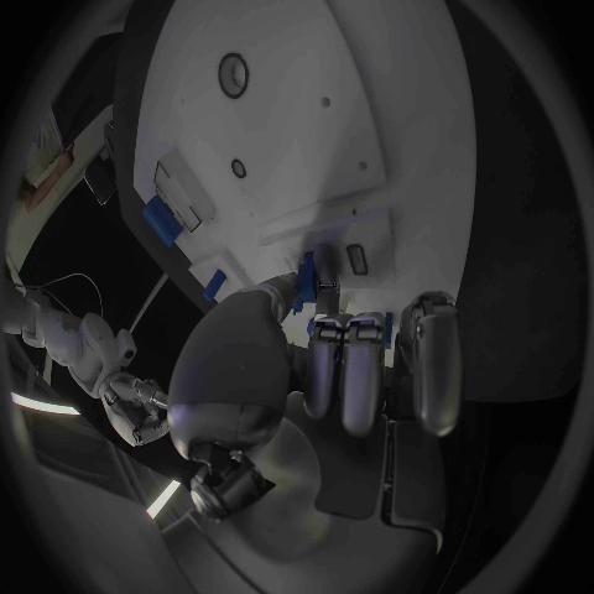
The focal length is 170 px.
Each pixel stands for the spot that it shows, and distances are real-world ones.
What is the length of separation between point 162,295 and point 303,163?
49.74 inches

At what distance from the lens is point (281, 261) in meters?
0.16

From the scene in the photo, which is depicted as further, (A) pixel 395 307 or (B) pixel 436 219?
(A) pixel 395 307

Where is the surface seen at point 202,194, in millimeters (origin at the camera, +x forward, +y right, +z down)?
(141, -98, -83)

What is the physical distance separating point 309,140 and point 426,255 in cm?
9.5

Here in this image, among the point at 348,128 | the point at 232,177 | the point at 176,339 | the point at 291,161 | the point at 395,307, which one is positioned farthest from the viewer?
the point at 176,339

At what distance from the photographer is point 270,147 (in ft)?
0.28

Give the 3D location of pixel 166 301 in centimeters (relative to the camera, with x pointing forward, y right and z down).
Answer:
(92.7, -89.5, 1.5)

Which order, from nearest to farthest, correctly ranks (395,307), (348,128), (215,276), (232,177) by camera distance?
(348,128), (232,177), (395,307), (215,276)

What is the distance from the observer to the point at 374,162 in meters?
0.07

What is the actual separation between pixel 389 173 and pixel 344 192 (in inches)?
1.06

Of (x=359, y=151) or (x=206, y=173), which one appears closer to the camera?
(x=359, y=151)

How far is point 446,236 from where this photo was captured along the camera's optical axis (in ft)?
0.26

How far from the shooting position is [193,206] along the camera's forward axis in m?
0.14

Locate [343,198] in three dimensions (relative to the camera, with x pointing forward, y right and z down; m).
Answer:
(0.098, 0.028, -0.051)

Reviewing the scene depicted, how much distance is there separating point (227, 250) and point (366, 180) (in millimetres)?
174

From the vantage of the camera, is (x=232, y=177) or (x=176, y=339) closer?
(x=232, y=177)

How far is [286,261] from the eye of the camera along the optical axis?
0.15m

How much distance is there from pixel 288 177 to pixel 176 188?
123mm

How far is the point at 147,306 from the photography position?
850 millimetres

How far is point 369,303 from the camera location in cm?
15.5

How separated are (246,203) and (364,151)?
0.306 feet

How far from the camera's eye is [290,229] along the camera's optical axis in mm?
136
